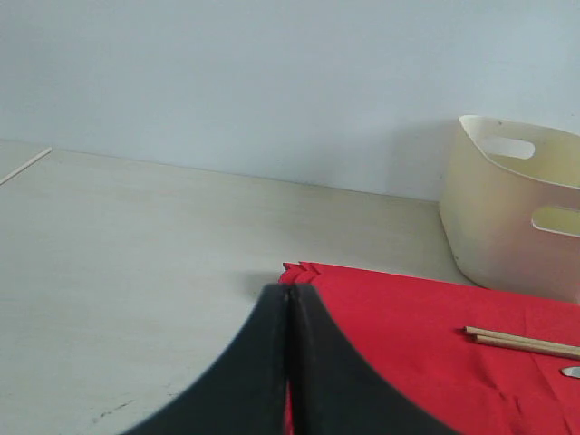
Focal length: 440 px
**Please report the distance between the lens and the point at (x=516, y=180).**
Roughly 44.2 cm.

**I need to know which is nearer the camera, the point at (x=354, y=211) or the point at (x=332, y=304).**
The point at (x=332, y=304).

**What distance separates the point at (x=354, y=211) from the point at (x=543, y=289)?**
roughly 25.1 cm

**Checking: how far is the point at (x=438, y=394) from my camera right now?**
Approximately 35.7 cm.

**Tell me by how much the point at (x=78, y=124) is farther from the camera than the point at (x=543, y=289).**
Just about 19.7 cm.

